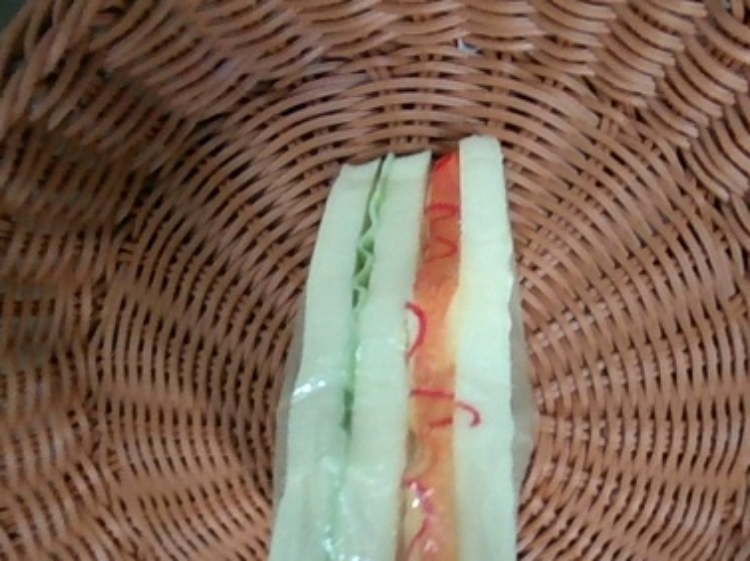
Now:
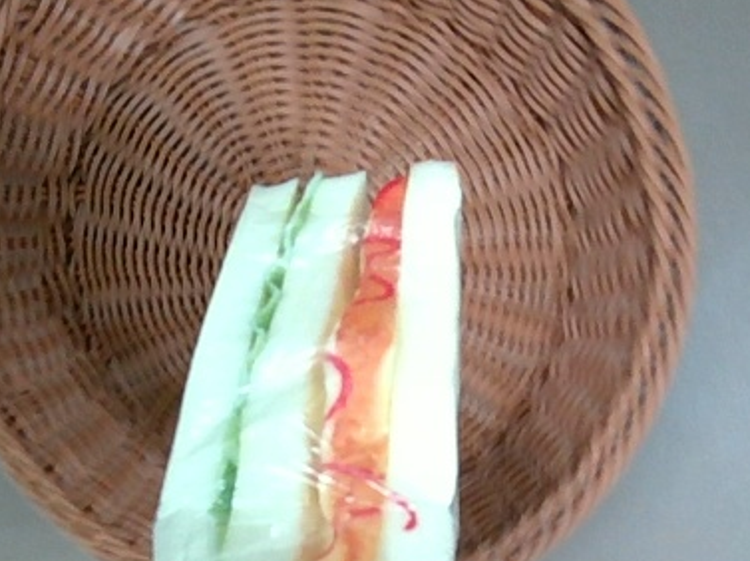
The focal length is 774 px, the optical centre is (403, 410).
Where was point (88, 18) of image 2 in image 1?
[193, 36]
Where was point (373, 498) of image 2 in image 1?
moved
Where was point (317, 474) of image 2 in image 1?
moved
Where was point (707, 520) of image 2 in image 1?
out of view
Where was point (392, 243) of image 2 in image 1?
moved
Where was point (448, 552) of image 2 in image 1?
moved
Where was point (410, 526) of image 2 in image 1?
moved
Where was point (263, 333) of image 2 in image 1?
moved
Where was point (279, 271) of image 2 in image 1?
moved
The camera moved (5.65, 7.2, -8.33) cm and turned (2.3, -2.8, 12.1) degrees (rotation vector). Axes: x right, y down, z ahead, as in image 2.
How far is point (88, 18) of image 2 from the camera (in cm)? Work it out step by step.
Same point in image 1: (193, 36)
Lens distortion: small
Without the rotation = (193, 36) rotated by (-2.3, 2.8, -12.1) degrees = (168, 125)
Disparity in y = 125 - 18 = 107 px
Pixels from centre = 125 - 410 = -285 px
Depth = (focal length · move down - pixels from centre · move ahead) / disparity = (774 · 7.2 - (-285) · (-8.33)) / 107 = (5572.8 - 2374.05) / 107 = 3198.75 / 107 = 29.9 cm
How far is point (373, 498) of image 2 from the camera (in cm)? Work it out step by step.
Same point in image 1: it moved, so can't triangulate
Depth by eye ≈ 12.1 cm
